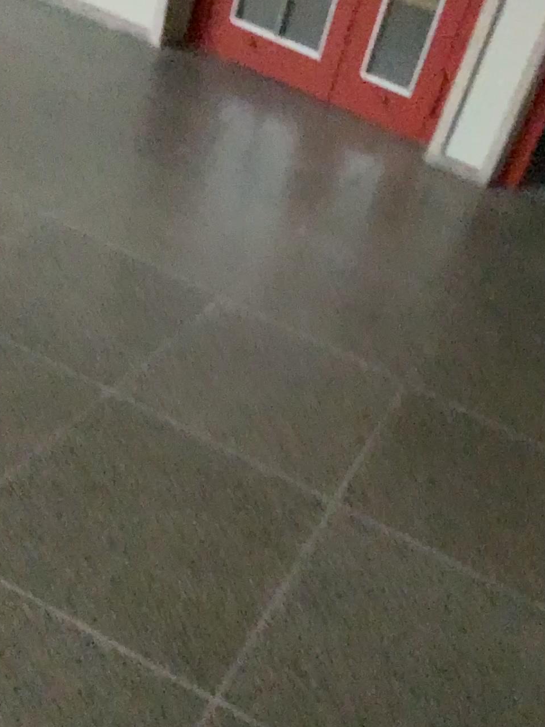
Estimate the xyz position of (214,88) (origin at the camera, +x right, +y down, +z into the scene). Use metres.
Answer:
(-0.30, -1.43, 4.72)

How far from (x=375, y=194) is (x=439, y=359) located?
130cm

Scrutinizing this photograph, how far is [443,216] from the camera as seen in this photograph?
4106 millimetres

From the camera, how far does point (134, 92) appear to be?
4.37 m

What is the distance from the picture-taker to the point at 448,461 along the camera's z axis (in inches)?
101

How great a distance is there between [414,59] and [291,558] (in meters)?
3.32

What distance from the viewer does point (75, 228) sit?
3.11 metres

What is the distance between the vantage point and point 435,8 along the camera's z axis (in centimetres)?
450

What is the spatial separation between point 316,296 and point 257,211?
2.04 feet

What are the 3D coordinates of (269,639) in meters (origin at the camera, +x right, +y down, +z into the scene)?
(-0.01, 0.59, 1.89)

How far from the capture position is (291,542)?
2.14m

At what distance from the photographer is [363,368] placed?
9.42 ft

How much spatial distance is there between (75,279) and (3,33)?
2.28 m

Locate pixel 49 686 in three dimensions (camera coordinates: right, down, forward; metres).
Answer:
(-0.42, 0.60, 1.67)

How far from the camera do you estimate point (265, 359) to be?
2.77m

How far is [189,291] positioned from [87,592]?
1.34m

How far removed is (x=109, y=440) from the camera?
2.28 metres

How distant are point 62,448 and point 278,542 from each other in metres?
0.58
